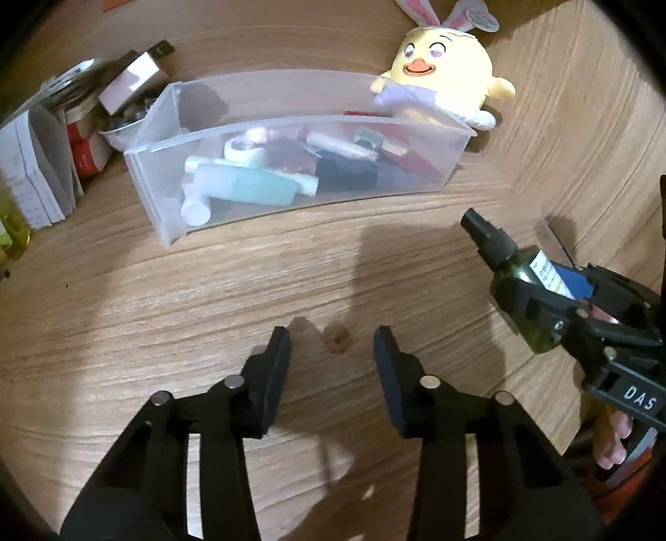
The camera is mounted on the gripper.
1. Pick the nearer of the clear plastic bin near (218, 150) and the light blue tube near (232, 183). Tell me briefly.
It looks like the clear plastic bin is nearer.
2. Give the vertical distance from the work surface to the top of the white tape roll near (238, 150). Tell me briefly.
Its top is 6.7 centimetres up.
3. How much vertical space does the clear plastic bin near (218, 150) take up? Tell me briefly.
I'd say 7.6 centimetres.
